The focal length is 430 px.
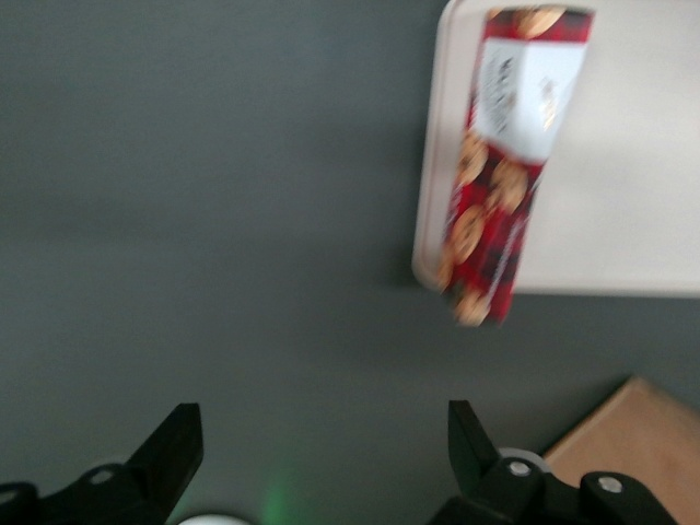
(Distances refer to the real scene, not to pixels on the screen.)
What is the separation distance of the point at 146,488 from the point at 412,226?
0.334m

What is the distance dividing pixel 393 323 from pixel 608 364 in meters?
0.261

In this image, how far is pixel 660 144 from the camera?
373mm

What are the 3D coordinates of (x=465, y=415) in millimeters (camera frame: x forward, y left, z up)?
(131, -35, -46)

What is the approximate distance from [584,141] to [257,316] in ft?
1.177

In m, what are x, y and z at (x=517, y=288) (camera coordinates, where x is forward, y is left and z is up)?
(0.442, -0.172, -0.021)

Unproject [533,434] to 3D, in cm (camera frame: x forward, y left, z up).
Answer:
(54.5, -23.2, -21.5)

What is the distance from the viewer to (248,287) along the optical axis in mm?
440

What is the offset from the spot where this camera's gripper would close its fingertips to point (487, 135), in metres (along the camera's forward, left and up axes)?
(0.170, -0.118, 0.157)

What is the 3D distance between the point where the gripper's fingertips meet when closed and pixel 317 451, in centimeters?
43.7

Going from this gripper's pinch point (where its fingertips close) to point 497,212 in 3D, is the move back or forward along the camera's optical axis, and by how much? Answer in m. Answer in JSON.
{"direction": "forward", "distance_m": 0.172}

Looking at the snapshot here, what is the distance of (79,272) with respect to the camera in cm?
43.2

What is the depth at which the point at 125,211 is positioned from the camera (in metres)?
0.402

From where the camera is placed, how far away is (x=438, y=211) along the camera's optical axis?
400mm

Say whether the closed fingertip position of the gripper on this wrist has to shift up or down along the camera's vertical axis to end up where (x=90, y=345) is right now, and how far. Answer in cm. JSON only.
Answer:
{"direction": "down", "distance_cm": 3.4}

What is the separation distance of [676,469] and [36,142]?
2.230 feet

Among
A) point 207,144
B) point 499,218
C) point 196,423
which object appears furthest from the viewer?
point 207,144

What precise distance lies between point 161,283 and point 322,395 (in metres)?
0.224

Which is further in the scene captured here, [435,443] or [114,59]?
[435,443]

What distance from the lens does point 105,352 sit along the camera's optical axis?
1.575ft

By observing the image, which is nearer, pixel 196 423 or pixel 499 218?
pixel 196 423

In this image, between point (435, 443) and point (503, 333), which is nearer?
point (503, 333)

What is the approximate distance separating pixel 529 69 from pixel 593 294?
0.878 feet

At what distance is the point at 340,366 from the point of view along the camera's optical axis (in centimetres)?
49.0

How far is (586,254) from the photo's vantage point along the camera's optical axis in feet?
1.386

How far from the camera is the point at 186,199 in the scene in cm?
39.6

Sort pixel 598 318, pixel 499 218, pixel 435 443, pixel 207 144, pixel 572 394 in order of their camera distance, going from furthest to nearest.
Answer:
1. pixel 435 443
2. pixel 572 394
3. pixel 598 318
4. pixel 207 144
5. pixel 499 218
